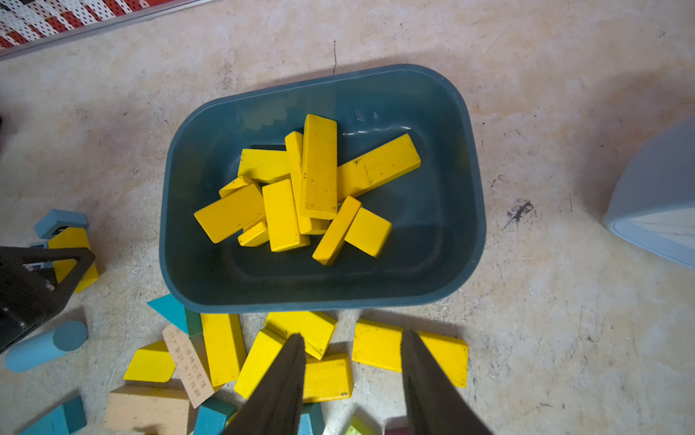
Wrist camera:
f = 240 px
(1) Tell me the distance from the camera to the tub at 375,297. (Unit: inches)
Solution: 6.3
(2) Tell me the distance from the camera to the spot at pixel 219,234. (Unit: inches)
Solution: 8.4
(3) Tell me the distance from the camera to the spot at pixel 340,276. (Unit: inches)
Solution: 9.0
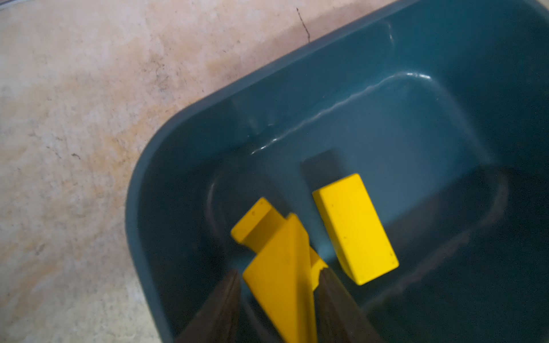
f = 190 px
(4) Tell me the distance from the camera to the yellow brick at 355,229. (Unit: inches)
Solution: 4.7
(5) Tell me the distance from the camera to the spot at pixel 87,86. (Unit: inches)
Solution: 6.4
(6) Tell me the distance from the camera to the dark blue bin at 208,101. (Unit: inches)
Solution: 3.6
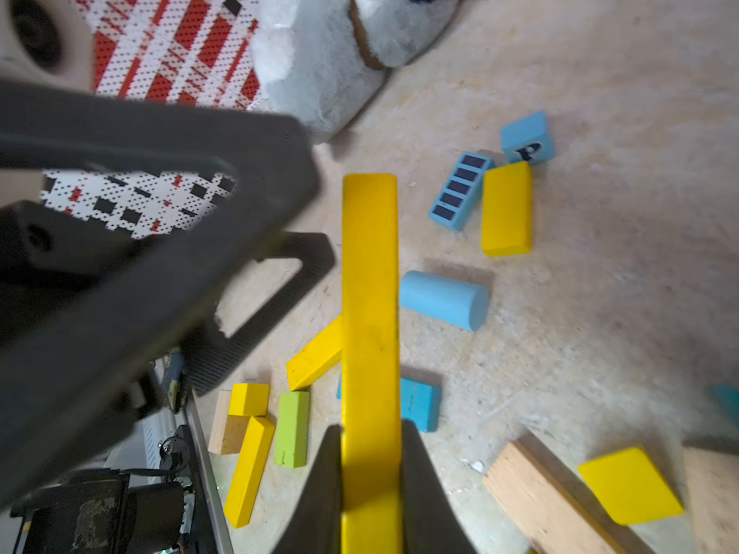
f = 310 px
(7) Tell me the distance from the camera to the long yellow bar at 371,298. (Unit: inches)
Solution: 3.2
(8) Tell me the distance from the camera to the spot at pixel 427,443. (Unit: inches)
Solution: 8.7
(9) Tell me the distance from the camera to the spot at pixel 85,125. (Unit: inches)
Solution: 1.9
